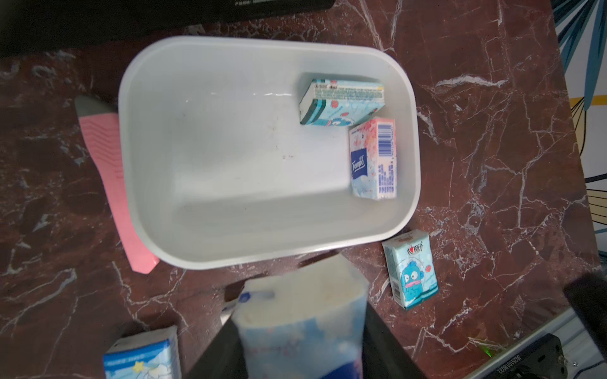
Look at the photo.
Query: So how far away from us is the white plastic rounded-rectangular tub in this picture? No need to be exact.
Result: It's about 9 inches away.
